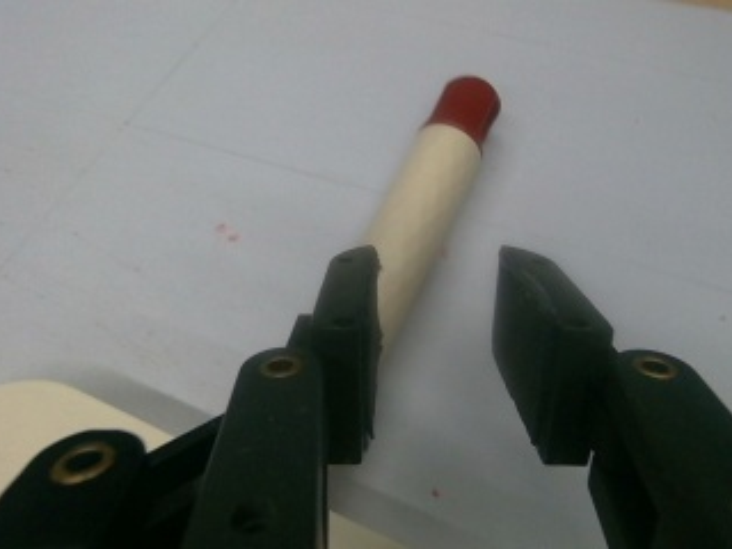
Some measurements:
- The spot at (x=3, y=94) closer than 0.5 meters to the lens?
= yes
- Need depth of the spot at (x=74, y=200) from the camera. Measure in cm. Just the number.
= 18.3
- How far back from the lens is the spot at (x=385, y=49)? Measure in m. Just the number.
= 0.220
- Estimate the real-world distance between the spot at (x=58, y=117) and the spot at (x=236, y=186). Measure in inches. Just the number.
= 3.4
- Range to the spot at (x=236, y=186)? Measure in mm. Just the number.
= 184
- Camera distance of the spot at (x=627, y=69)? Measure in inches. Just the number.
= 8.2
